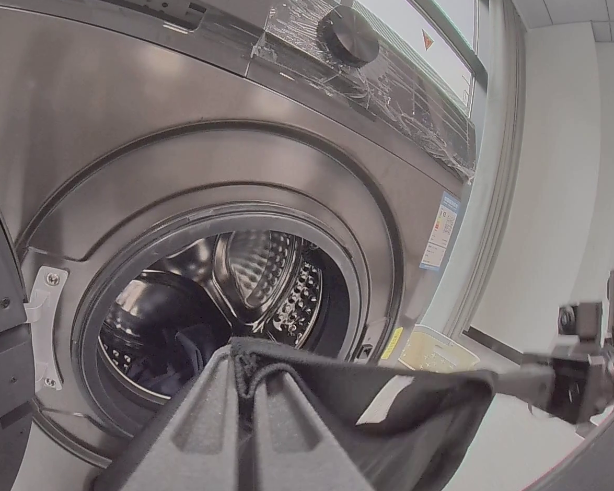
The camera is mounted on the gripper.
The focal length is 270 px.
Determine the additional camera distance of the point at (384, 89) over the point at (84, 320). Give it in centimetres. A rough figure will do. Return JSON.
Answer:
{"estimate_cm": 7}
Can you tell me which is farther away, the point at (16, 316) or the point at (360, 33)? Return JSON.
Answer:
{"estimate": "point at (360, 33)"}
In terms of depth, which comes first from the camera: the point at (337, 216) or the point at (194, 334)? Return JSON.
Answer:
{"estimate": "point at (337, 216)"}
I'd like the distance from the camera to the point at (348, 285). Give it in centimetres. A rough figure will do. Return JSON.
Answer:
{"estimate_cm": 31}
